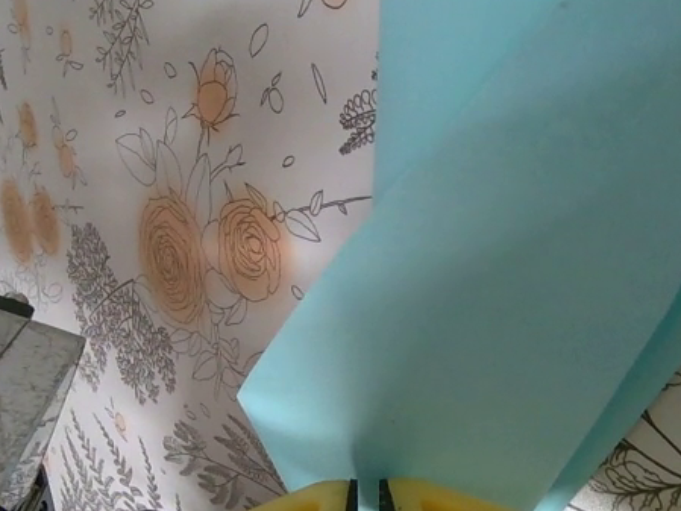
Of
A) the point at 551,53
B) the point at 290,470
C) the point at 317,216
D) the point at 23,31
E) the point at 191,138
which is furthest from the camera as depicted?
the point at 23,31

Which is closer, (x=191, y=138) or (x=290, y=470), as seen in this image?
(x=290, y=470)

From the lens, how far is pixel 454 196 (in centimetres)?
8.4

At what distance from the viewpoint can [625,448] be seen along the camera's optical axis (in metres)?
0.087

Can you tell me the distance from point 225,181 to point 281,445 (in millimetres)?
74

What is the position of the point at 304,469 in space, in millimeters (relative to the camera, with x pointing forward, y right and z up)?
(102, -6, -37)

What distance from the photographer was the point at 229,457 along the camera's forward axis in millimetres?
176

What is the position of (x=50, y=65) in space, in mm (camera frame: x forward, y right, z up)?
(220, -105, 68)

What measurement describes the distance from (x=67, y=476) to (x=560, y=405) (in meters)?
0.295

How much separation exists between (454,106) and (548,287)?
36 millimetres

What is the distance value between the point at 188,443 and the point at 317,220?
0.344ft

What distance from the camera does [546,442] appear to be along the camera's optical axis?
83mm

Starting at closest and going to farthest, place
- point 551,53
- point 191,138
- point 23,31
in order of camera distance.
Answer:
point 551,53 → point 191,138 → point 23,31

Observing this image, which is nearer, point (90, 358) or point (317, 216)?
point (317, 216)

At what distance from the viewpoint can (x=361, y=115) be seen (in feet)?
0.376

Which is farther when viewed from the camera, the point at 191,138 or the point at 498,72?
the point at 191,138

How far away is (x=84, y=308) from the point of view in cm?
24.1

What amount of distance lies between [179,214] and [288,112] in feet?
0.188

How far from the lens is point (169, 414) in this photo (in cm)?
20.0

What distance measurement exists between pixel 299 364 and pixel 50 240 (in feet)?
0.648

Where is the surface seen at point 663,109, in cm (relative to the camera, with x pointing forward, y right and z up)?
(6.8, 3.8, 1.7)

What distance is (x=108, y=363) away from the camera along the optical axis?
23.2cm

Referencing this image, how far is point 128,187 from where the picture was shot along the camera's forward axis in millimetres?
192
